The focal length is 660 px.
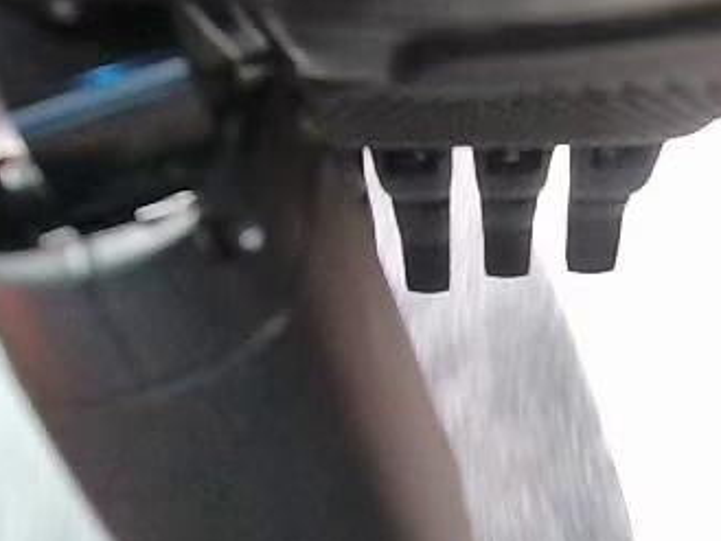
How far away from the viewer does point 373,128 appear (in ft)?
0.228

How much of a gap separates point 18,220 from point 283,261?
0.070 feet

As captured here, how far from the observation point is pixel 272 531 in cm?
6.8

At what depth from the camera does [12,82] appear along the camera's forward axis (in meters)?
0.058

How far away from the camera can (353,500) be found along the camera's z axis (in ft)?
0.231

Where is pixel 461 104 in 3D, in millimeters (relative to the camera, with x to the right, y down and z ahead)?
(10, -16, 63)

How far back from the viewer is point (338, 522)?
0.070 m

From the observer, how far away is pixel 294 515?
2.68 inches

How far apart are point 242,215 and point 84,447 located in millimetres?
25

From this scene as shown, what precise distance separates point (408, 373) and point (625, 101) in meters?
0.039

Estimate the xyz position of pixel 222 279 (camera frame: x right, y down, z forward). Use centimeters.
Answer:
(-1.1, 0.1, 5.6)

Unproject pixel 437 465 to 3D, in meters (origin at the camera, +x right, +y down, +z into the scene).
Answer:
(0.010, 0.025, 0.084)

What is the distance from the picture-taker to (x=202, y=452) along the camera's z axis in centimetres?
6.2

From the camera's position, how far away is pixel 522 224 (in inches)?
5.57

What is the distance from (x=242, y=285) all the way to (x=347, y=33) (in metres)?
0.022

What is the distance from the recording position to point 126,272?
0.054 m

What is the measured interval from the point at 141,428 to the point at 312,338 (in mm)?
17
